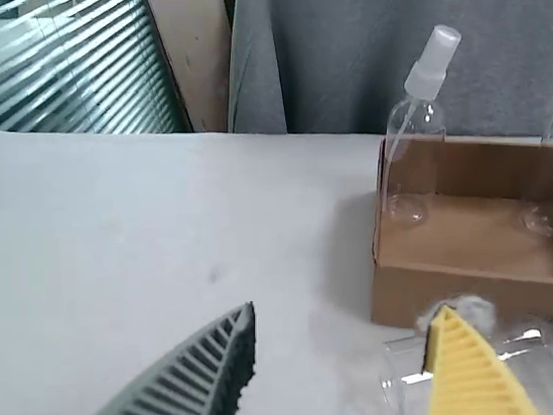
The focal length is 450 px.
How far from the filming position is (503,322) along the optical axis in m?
0.282

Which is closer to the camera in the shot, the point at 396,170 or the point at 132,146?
the point at 396,170

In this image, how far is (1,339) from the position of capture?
352mm

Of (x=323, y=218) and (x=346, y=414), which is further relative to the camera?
(x=323, y=218)

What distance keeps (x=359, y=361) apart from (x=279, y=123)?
343 mm

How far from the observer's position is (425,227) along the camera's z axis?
39.3 cm

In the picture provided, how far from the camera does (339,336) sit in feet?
1.025

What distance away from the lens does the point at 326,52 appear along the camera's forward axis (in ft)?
1.631

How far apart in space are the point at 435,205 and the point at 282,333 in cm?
19.5

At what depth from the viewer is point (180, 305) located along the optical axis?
35.2cm

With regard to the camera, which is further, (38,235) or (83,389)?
(38,235)

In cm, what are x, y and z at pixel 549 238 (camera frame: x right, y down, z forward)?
(22.6, 2.5, 37.2)

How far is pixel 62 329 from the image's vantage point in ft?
1.153

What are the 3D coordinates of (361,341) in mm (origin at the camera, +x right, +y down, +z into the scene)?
(58, 92, 309)

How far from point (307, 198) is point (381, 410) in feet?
0.670

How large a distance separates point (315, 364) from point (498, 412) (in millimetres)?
225

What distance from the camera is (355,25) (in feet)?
1.533

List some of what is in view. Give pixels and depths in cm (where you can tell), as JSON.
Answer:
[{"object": "grey curtain", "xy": [367, 49], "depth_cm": 48.4}, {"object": "box", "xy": [466, 288]}]
